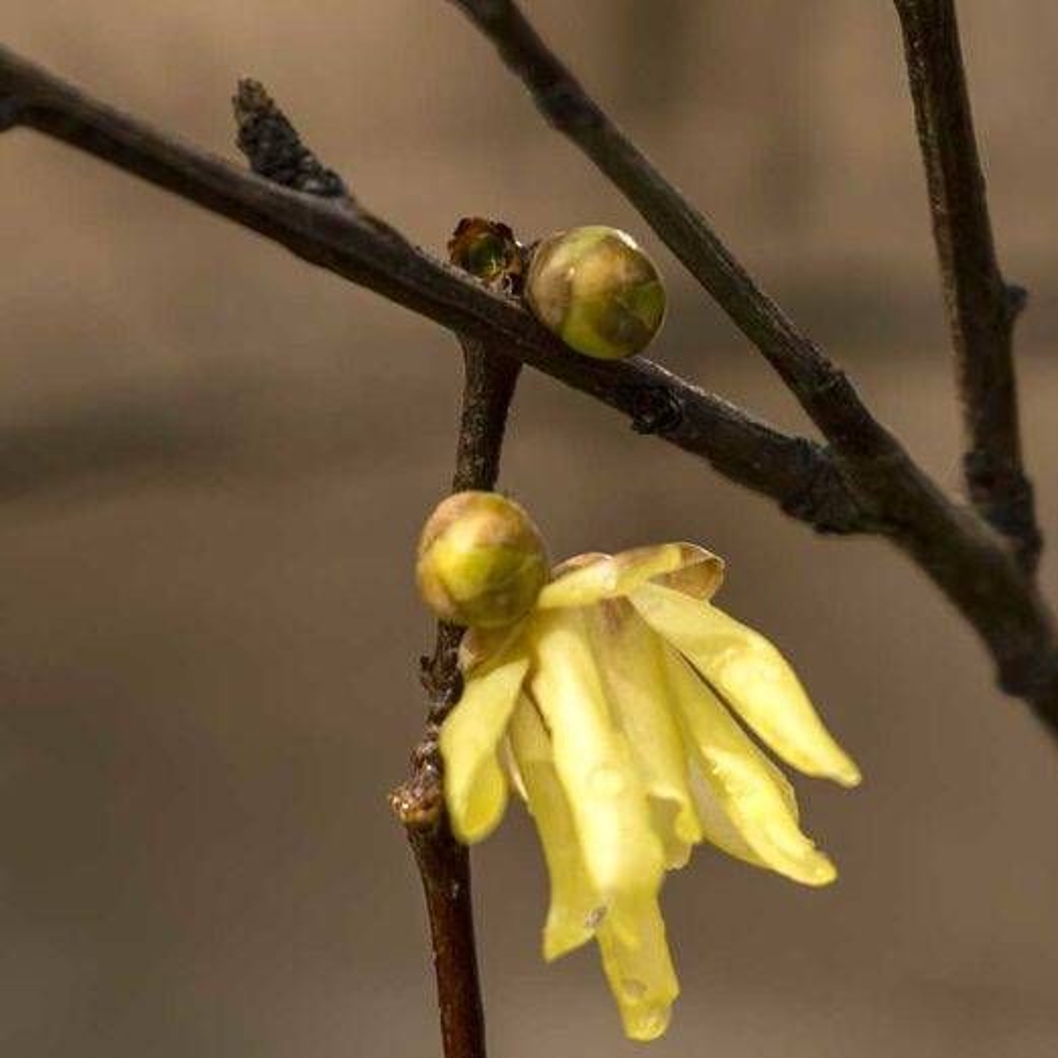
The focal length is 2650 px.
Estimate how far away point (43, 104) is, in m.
0.12
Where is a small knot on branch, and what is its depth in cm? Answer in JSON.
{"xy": [279, 145], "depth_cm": 12.4}
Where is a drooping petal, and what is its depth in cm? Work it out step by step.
Location: (593, 758)
Opposite edges: (547, 612), (636, 894)
Size in pixels = √((636 - 547)² + (894 - 612)²) = 296 px
Real size ≈ 1.5 cm
Distance from the camera = focal length × real size / size in pixels = 2650 × 1.5 / 296 = 13.4 cm
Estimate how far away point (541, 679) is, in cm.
13.8
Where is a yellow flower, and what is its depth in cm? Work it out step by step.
Location: (622, 738)
Opposite edges: (504, 498), (679, 989)
Size in pixels = √((679 - 504)² + (989 - 498)²) = 521 px
Real size ≈ 2.8 cm
Distance from the camera = focal length × real size / size in pixels = 2650 × 2.8 / 521 = 14.2 cm
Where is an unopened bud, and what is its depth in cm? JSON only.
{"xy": [596, 291], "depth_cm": 12.8}
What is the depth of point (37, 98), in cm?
11.5
